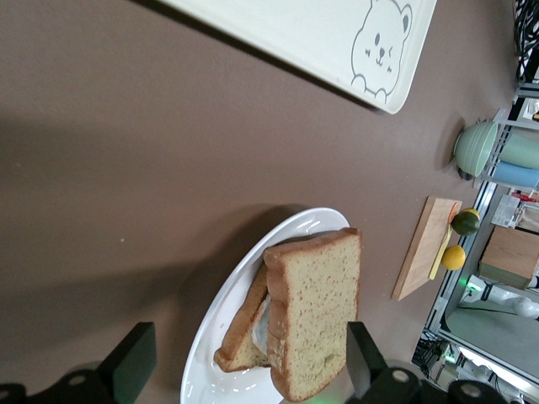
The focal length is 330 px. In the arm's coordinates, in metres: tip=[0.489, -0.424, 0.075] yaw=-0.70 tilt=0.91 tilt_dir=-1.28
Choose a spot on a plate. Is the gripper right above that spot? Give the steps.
Plate: at (206, 385)
Going straight down, the gripper lands at: (167, 262)
Offset right in the image: about 0.000 m
Offset up in the image: about -0.118 m
Image right, in the arm's axes = (cos(yaw), sin(yaw)) = (cos(-0.70), sin(-0.70)) = (0.765, -0.644)
Image up, in the arm's axes = (-sin(yaw), cos(yaw)) = (0.644, 0.765)
Move = offset right * image right + offset up * image up = 0.000 * (0.765, -0.644) + (-0.118) * (0.644, 0.765) = (-0.076, -0.090) m
Goal = tip + move = (0.489, -0.424) + (-0.076, -0.090) = (0.413, -0.514) m
Distance to move = sqrt((-0.076)^2 + (-0.090)^2) = 0.118 m
Lined up (within 0.02 m)? 0.118 >= 0.02, so no
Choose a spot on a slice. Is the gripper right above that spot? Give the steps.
Slice: at (313, 273)
Going straight down, the gripper lands at: (167, 262)
Offset right in the image: about 0.094 m
Offset up in the image: about -0.045 m
Image right, in the arm's axes = (cos(yaw), sin(yaw)) = (cos(-0.70), sin(-0.70)) = (0.765, -0.644)
Image up, in the arm's axes = (-sin(yaw), cos(yaw)) = (0.644, 0.765)
Move = offset right * image right + offset up * image up = 0.094 * (0.765, -0.644) + (-0.045) * (0.644, 0.765) = (0.043, -0.095) m
Goal = tip + move = (0.489, -0.424) + (0.043, -0.095) = (0.532, -0.519) m
Distance to move = sqrt(0.043^2 + (-0.095)^2) = 0.104 m
Lined up (within 0.02 m)? 0.104 >= 0.02, so no
